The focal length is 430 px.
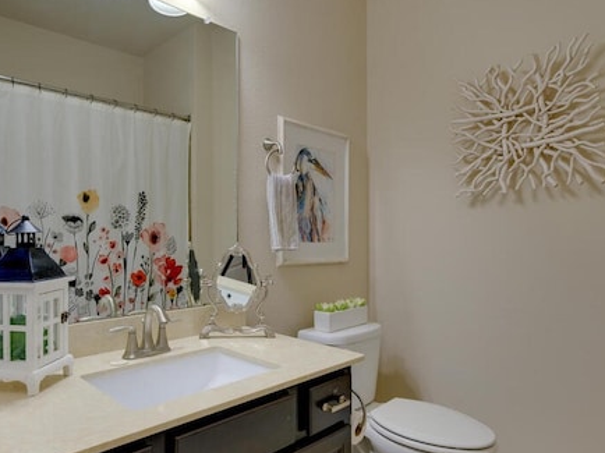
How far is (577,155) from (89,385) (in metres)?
1.95

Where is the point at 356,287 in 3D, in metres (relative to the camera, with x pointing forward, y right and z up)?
(2.38, 0.28, -0.33)

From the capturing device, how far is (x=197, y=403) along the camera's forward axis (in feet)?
3.08

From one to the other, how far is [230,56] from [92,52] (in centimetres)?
56

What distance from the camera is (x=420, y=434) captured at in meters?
1.60

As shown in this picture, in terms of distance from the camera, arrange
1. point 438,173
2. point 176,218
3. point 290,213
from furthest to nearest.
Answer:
point 438,173 > point 290,213 > point 176,218

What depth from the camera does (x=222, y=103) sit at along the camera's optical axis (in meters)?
1.69

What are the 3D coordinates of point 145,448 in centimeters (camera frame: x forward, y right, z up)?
(82, -31, -44)

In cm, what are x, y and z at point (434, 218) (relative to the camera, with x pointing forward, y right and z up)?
(225, 65, 4)

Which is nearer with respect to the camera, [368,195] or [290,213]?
[290,213]

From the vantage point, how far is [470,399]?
213 centimetres

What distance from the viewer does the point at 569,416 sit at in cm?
189

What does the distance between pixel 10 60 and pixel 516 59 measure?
1973 mm

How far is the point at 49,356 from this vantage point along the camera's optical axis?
100 centimetres

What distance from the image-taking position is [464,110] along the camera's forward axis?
7.04 ft

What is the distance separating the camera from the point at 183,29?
5.11 ft

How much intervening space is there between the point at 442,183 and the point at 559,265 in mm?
611

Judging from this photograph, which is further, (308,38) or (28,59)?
(308,38)

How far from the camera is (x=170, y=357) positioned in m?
1.30

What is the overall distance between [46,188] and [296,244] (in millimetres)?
1035

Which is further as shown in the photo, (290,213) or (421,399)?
(421,399)

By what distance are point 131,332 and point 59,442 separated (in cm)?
54

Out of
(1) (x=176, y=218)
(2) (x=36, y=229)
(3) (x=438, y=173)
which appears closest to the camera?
(2) (x=36, y=229)
